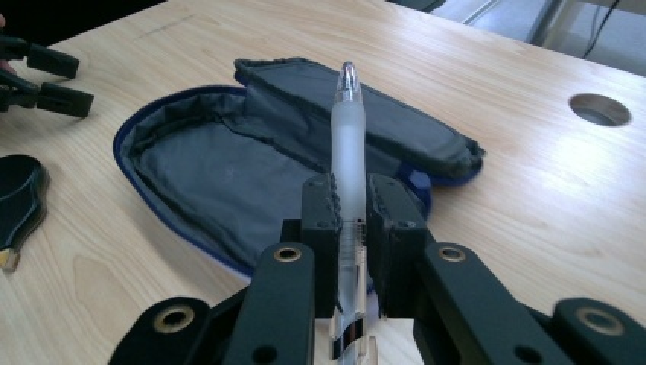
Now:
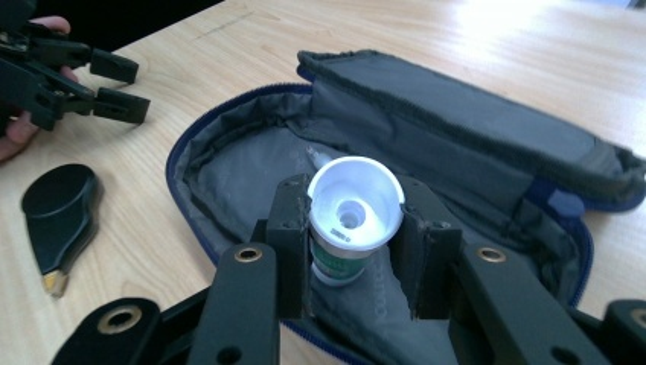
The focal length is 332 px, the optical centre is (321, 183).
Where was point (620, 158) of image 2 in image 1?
[470, 147]
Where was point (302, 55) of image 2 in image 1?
[238, 63]
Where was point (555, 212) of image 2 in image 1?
[413, 185]
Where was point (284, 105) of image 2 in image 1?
[221, 104]
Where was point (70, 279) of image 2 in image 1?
[22, 256]
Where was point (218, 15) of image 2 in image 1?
[160, 16]
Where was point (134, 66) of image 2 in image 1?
[75, 62]
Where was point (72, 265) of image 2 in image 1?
[22, 244]
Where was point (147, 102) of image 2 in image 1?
[91, 97]
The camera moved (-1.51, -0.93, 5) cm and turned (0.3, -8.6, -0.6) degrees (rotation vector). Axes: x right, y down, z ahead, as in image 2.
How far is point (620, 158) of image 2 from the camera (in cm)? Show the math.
Same point in image 1: (470, 147)
Lens distortion: small
Corrected for the turn = (470, 147) rotated by (-0.3, 8.6, 0.6) degrees = (535, 148)
Disparity in x = 535 - 620 = -85 px
Pixels from centre = 535 - 321 = 214 px
Depth = (focal length × move right - pixels from centre × move ahead) / disparity = (332 × (-1.51) - 214 × 5) / (-85) = (-501.32 - 1070) / (-85) = -1571.32 / (-85) = 18.5 cm
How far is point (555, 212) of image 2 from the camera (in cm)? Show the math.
Same point in image 1: (413, 185)
Lens distortion: small
Corrected for the turn = (413, 185) rotated by (-0.3, 8.6, 0.6) degrees = (469, 188)
Disparity in x = 469 - 555 = -86 px
Pixels from centre = 469 - 321 = 148 px
Depth = (focal length × move right - pixels from centre × move ahead) / disparity = (332 × (-1.51) - 148 × 5) / (-86) = (-501.32 - 740) / (-86) = -1241.32 / (-86) = 14.4 cm
